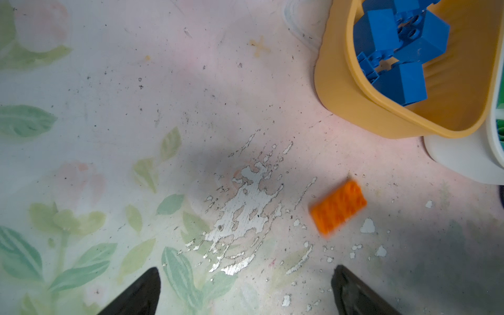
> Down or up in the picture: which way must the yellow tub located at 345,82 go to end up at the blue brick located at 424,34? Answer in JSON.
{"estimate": "up"}
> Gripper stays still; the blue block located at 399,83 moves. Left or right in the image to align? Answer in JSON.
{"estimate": "left"}
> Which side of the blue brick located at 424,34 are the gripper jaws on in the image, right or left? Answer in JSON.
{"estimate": "left"}
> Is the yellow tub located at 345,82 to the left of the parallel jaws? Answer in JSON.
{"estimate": false}
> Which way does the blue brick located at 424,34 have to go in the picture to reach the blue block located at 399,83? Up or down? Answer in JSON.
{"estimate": "down"}
